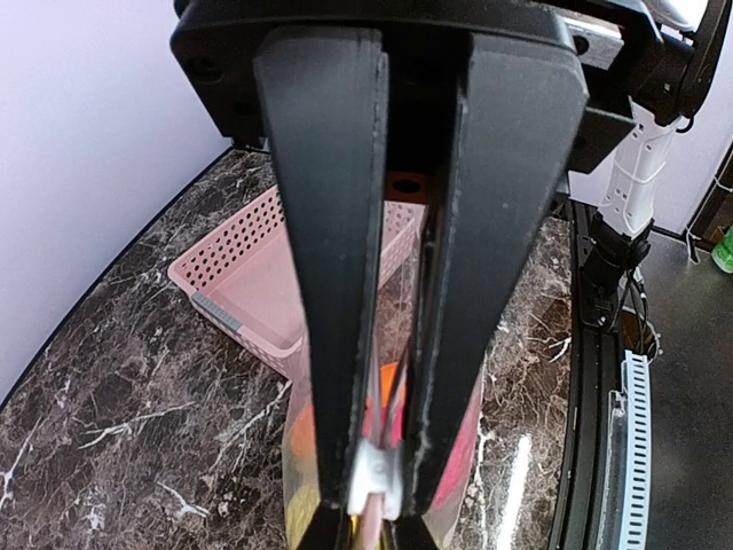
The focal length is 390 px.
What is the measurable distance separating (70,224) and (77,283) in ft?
0.33

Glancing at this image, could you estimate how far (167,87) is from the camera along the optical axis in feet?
1.99

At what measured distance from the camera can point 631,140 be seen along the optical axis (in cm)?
30.2

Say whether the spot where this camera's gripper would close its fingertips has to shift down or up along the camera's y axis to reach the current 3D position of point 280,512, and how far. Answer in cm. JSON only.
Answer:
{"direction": "down", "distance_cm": 18.2}

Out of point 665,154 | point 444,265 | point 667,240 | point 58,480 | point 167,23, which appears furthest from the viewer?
point 667,240

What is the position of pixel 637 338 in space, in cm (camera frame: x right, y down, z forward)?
(40.9, 9.0, 46.9)

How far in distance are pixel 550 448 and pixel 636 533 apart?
0.15 meters

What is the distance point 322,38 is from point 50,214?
1.992ft

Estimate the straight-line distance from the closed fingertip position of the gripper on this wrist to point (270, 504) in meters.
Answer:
0.32

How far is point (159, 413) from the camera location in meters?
0.41

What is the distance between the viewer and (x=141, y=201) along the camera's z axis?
0.63 m

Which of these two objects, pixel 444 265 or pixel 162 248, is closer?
pixel 444 265

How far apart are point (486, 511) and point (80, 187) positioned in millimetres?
696

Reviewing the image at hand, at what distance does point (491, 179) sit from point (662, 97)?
1.085 feet

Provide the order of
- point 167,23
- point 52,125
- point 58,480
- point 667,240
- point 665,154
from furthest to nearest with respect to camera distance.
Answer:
point 667,240
point 167,23
point 52,125
point 58,480
point 665,154

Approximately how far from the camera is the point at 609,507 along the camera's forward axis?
12.60 inches

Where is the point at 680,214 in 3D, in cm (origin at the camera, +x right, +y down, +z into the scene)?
(65.3, -12.5, 59.9)

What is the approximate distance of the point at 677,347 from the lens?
45.2cm

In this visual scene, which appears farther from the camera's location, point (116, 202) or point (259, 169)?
point (259, 169)

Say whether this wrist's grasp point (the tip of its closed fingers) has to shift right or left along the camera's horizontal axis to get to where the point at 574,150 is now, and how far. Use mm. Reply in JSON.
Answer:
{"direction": "right", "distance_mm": 50}

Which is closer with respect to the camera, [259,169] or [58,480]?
[58,480]

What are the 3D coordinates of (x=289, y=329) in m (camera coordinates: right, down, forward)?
(-0.086, 0.066, 0.490)

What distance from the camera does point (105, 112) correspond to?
1.642 feet

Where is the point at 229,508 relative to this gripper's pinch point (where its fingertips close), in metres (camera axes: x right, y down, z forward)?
(-0.133, 0.182, 0.248)

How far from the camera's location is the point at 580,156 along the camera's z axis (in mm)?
83

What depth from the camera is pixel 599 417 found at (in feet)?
1.30

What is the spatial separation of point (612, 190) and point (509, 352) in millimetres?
236
